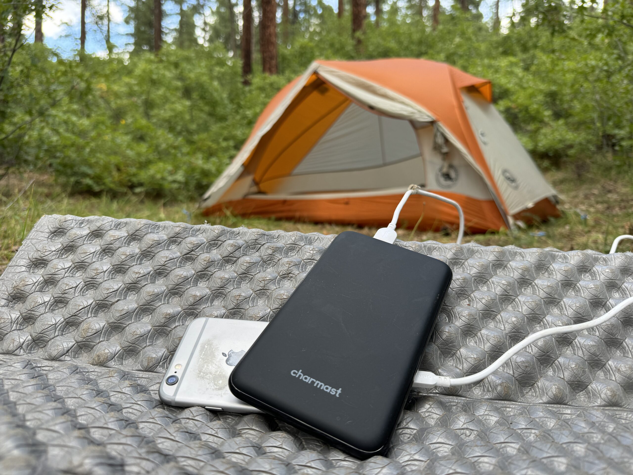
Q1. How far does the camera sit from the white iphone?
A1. 29.7 cm

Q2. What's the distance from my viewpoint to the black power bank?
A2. 27.0 cm

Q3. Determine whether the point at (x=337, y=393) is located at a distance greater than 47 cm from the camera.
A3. No

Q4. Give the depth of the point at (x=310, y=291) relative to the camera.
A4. 29.6 cm

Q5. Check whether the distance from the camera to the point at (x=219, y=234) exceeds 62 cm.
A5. No

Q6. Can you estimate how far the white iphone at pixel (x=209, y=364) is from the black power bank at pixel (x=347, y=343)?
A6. 8.4 cm

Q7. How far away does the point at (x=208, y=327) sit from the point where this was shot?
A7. 31.7 cm

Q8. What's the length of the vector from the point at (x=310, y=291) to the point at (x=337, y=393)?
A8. 6.4 cm

